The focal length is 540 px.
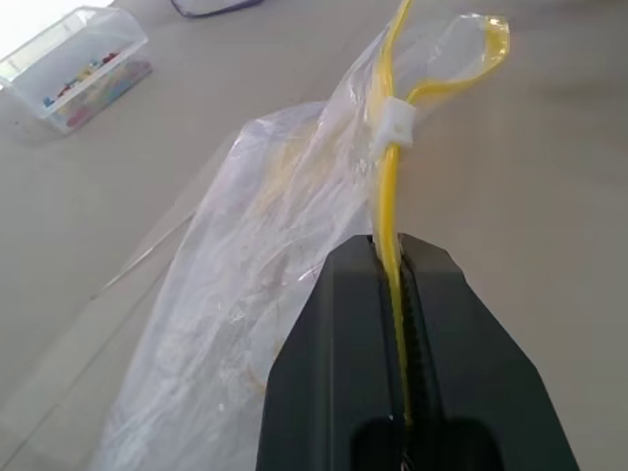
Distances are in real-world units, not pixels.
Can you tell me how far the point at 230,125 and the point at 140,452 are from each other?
0.188 meters

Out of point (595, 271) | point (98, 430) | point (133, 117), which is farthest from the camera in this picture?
point (133, 117)

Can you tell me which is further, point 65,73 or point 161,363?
point 65,73

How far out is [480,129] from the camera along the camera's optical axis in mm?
224

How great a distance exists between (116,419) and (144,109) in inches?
9.70

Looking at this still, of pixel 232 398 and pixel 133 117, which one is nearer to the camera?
pixel 232 398

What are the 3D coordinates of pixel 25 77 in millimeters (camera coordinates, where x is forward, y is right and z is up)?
(434, -233, 128)

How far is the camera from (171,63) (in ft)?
1.385

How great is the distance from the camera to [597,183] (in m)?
0.183

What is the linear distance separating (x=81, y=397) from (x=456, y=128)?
0.187 metres

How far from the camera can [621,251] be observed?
0.162 metres

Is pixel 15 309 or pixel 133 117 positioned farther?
pixel 133 117

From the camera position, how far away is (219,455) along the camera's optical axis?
170 mm

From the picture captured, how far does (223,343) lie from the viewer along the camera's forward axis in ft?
0.661

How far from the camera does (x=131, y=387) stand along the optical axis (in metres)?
0.207

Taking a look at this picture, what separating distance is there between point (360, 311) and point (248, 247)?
0.537ft

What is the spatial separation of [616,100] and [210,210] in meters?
0.182

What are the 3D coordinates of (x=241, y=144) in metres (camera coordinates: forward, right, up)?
(0.292, -0.039, 0.049)

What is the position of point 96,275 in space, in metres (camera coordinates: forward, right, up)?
(0.266, -0.105, -0.019)

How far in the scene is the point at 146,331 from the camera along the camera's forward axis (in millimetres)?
224

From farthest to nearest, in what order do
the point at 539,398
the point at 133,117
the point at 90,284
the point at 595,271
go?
the point at 133,117
the point at 90,284
the point at 595,271
the point at 539,398

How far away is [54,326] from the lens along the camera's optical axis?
25.3 centimetres
